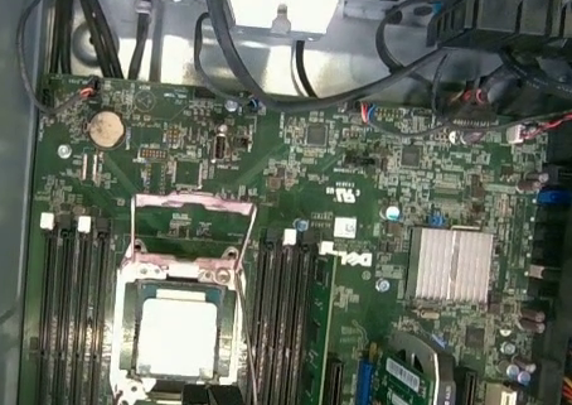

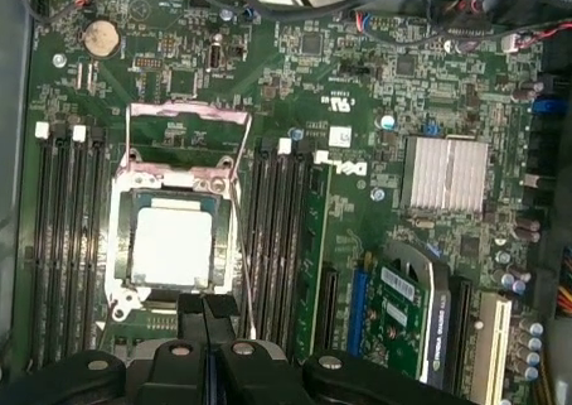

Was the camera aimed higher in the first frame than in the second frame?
yes
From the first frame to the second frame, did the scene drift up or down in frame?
up
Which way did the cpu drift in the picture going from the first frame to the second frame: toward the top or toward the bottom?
toward the top
